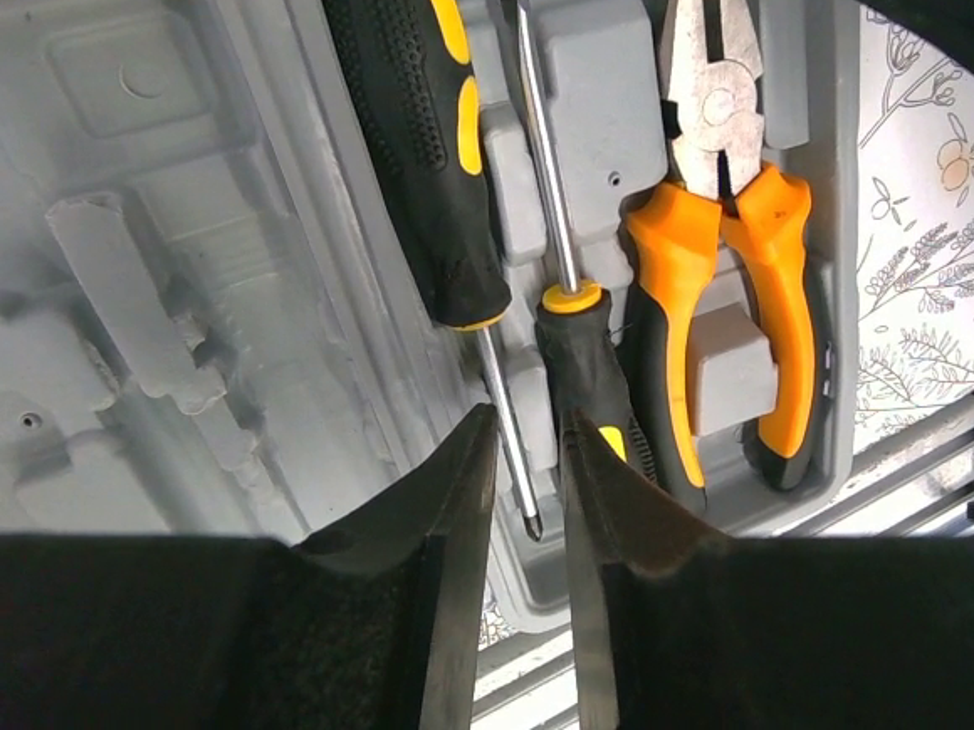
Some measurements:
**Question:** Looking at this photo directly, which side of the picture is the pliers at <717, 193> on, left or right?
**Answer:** Right

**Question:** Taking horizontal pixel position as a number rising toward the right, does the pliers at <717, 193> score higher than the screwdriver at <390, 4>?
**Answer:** Yes

